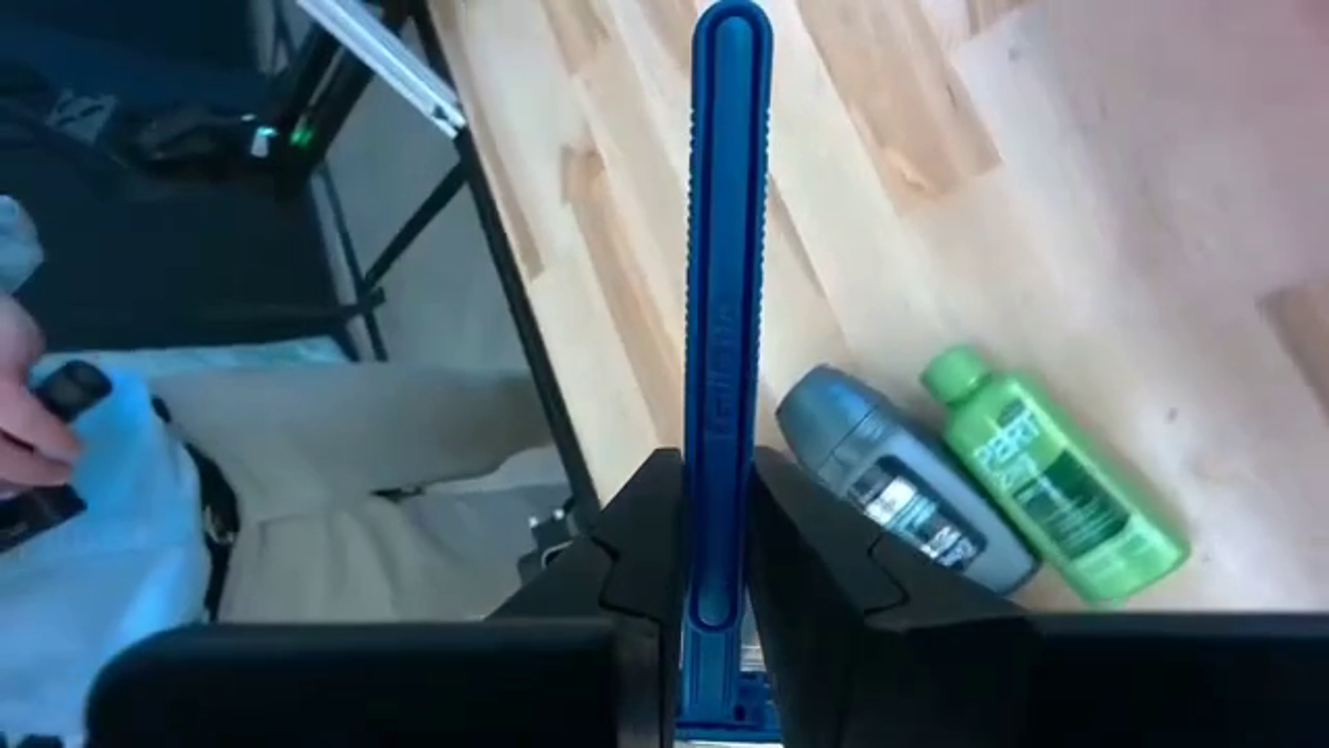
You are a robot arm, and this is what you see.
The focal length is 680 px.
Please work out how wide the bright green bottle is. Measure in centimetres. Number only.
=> 3.5
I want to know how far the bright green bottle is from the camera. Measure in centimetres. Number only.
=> 22.6
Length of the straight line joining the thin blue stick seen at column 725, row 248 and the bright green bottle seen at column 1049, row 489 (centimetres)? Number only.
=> 19.9
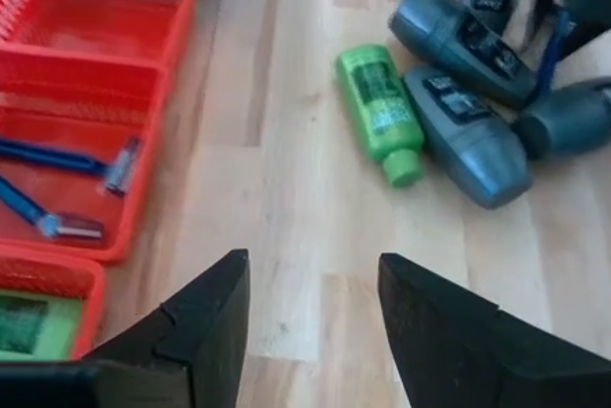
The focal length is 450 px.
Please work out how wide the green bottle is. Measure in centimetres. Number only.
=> 3.7
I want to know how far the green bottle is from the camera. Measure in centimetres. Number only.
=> 27.9
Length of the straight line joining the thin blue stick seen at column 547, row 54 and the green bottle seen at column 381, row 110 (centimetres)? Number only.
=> 13.1
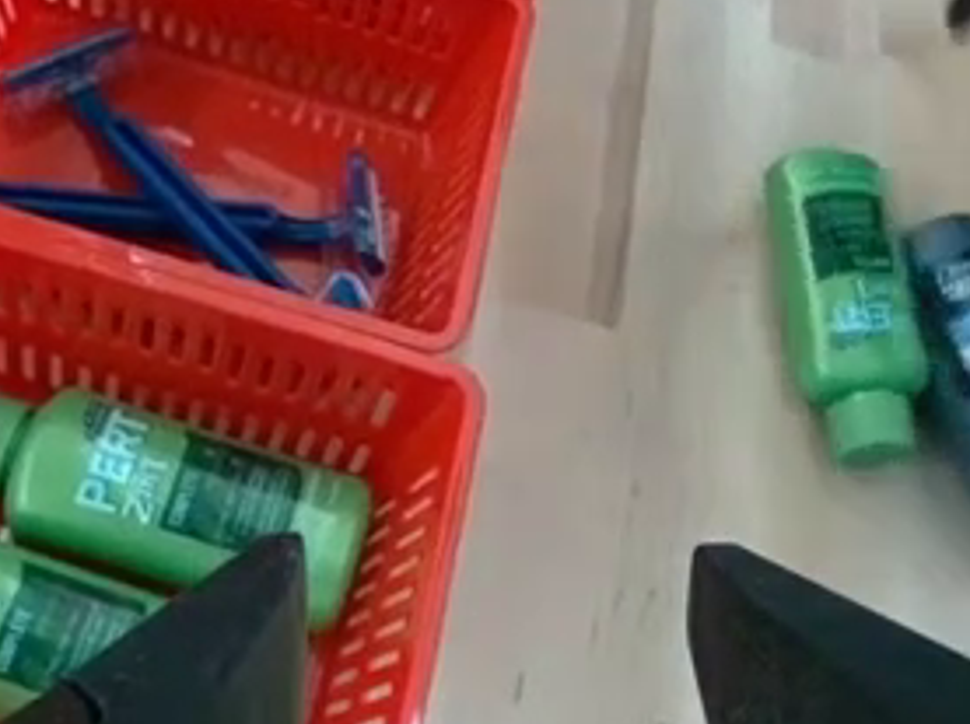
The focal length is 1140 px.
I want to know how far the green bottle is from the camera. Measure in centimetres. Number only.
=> 33.1
